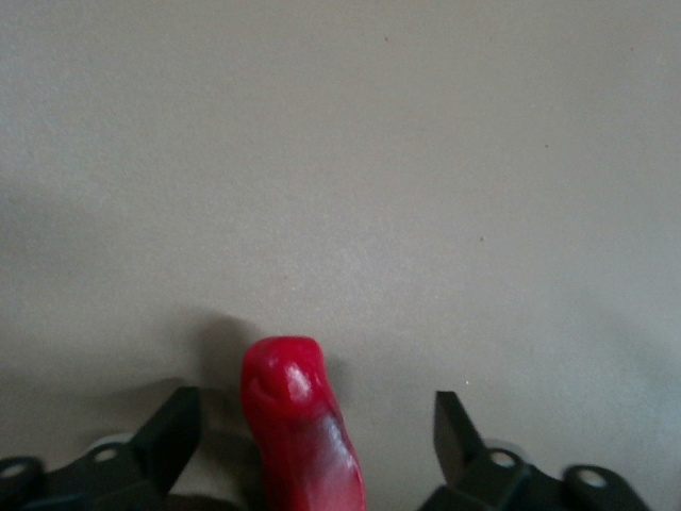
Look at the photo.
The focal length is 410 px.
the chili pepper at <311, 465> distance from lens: 12.9 cm
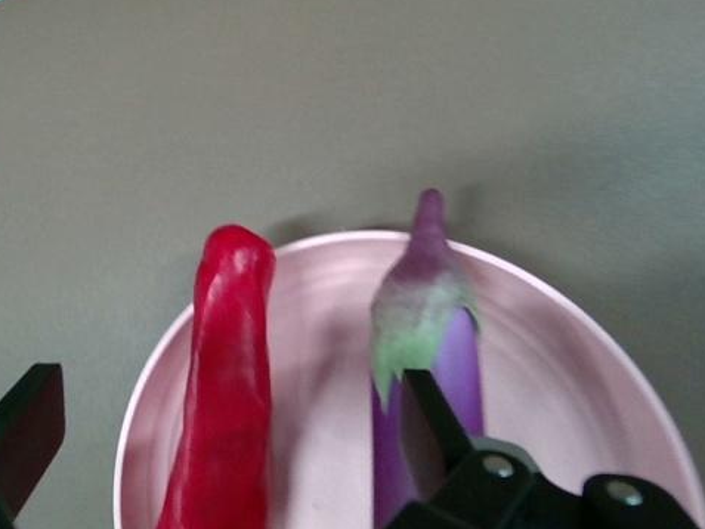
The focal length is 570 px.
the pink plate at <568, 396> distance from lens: 20.0 cm
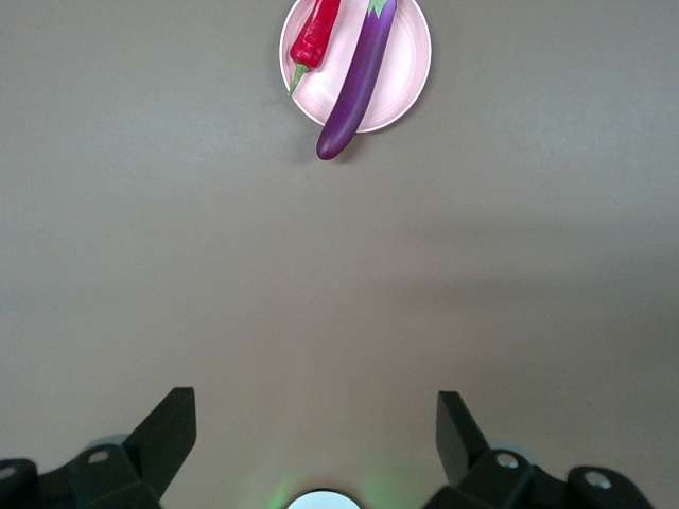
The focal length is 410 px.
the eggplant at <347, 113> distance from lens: 51.5 cm
